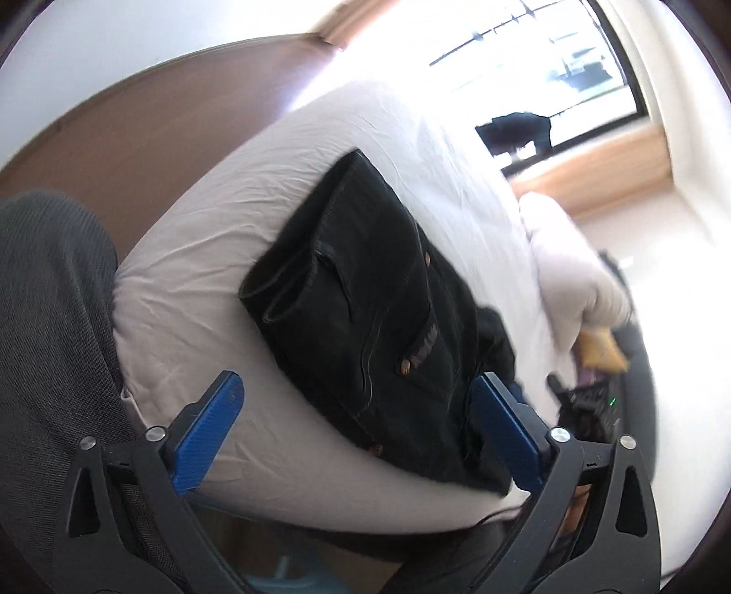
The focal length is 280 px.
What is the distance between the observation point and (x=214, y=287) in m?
0.170

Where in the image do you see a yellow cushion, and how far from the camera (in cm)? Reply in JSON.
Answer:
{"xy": [598, 352], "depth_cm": 123.4}

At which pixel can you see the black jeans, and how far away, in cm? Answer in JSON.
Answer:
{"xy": [379, 310], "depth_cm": 21.8}

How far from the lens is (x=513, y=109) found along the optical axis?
6.576ft

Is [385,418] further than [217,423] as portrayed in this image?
Yes

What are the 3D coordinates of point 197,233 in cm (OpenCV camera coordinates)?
(-11.6, -4.6, 17.6)

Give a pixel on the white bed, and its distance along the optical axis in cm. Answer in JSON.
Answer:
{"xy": [182, 274], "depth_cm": 16.0}

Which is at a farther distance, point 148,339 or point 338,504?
point 338,504

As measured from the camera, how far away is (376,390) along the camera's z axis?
20.0 centimetres

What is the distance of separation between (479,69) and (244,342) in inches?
114.71

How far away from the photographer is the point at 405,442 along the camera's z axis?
0.212 metres

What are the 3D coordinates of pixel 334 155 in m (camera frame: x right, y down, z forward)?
(-0.026, -0.153, 0.277)

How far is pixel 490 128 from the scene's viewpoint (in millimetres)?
1762

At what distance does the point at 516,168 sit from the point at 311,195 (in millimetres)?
3051

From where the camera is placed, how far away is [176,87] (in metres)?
0.775

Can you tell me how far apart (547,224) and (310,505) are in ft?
5.583

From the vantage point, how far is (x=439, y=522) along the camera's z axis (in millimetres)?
252

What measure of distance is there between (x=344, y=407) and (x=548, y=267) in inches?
55.22

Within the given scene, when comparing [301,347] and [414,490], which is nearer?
[301,347]

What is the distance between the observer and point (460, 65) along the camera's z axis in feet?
5.909

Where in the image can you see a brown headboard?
[137,128]
